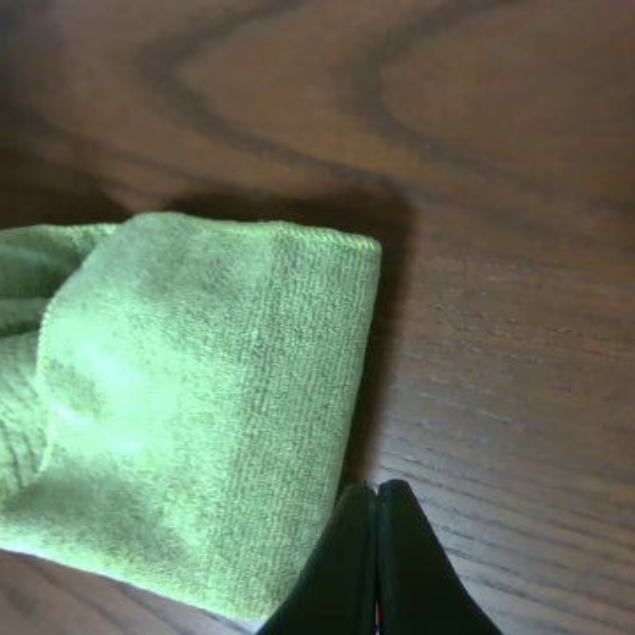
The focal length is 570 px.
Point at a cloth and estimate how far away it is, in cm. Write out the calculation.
Pixel: (179, 406)
Opposite edges: (112, 579), (181, 215)
Size in pixels = √((181 − 112)² + (579 − 215)²) = 370 px
Actual size ≈ 12.7 cm
Distance = focal length × actual size / size in pixels = 570 × 12.7 / 370 = 19.6 cm
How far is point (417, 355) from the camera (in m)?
0.198
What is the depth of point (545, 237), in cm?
18.4
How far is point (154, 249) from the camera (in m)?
0.197
